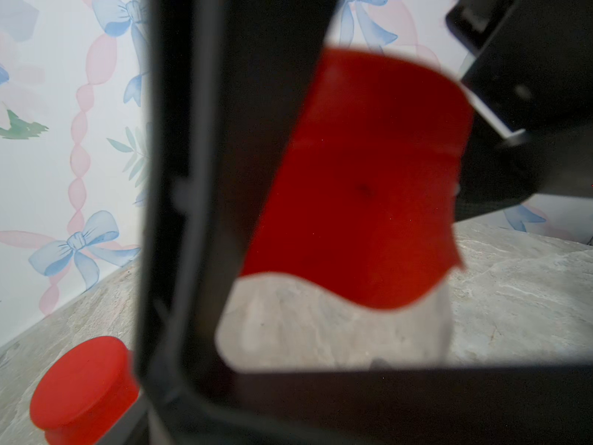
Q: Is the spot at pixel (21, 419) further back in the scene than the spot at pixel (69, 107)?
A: no
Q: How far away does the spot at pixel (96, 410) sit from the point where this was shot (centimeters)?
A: about 16.0 centimetres
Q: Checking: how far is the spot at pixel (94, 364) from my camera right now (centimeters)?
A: about 18.1 centimetres
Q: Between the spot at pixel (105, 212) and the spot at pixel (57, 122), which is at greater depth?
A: the spot at pixel (105, 212)
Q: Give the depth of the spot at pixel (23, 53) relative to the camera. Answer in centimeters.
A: about 33.4 centimetres
